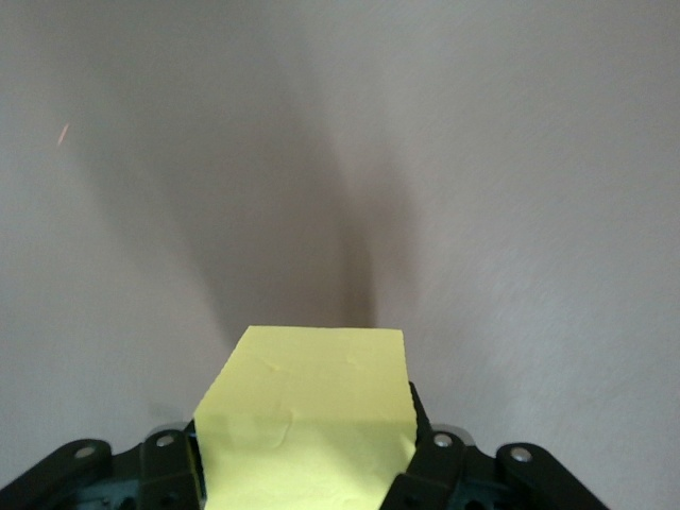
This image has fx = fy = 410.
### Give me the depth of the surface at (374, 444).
11.2 cm.

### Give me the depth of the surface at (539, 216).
17.8 cm.

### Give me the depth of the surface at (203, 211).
19.5 cm.

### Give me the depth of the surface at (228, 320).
20.9 cm.

